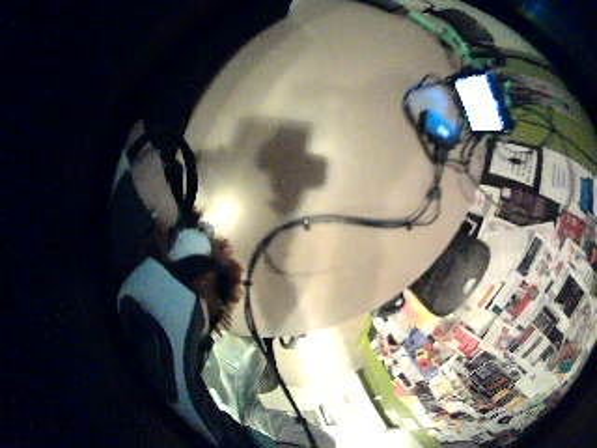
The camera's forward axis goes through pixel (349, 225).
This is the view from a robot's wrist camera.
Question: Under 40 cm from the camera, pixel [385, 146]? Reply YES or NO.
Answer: YES.

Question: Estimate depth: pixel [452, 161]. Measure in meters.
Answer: 0.237 m.

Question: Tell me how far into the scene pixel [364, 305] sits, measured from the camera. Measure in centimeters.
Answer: 28.8 cm.

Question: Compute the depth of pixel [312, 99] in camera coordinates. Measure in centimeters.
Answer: 13.8 cm.

